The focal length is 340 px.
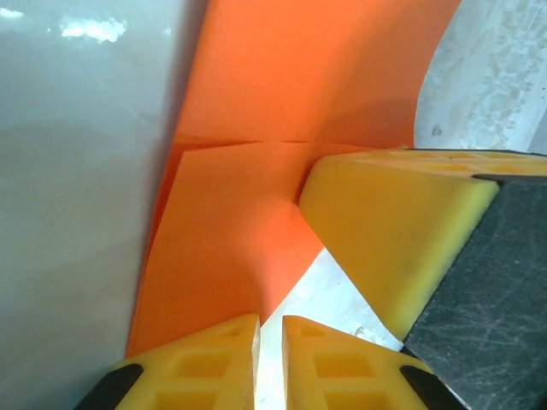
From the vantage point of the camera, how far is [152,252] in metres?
0.061

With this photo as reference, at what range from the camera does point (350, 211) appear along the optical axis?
72 millimetres

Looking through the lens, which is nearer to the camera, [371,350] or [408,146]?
[371,350]

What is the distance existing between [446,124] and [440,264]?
0.125 meters

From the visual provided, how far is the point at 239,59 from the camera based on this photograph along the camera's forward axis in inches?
2.27

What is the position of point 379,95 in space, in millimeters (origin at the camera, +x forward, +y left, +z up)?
(97, -33, 33)

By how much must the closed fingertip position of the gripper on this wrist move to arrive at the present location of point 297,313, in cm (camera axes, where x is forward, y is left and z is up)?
(2.3, -0.9, -0.2)

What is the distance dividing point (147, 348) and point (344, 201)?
52 mm

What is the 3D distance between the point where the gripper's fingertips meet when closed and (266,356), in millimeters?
25

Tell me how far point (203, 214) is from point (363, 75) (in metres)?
0.056

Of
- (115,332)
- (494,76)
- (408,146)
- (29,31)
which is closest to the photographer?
(29,31)

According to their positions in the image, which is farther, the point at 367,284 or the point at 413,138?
the point at 413,138

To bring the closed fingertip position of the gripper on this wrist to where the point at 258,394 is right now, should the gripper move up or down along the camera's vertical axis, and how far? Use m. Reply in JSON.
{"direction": "down", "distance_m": 0.033}

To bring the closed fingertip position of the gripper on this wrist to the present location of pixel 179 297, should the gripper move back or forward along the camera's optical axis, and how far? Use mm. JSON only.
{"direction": "back", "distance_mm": 24}

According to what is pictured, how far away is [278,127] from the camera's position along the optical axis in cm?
7.2

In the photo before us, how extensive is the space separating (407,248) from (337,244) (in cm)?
1.8

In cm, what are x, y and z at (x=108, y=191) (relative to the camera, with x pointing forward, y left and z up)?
(5.0, 2.4, 0.2)

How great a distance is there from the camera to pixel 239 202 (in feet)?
0.236

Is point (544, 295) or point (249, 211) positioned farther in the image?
point (249, 211)

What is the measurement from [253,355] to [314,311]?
2.15 inches

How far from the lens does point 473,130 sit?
0.200 m

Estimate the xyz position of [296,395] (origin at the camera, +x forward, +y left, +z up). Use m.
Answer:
(0.063, -0.005, -0.035)

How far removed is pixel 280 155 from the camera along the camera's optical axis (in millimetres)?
75

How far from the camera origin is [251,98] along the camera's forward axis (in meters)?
0.063

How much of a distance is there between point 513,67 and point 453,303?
0.747ft

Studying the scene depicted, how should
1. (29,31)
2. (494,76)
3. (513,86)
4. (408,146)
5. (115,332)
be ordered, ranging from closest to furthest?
(29,31), (115,332), (408,146), (494,76), (513,86)

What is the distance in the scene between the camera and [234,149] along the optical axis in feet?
0.213
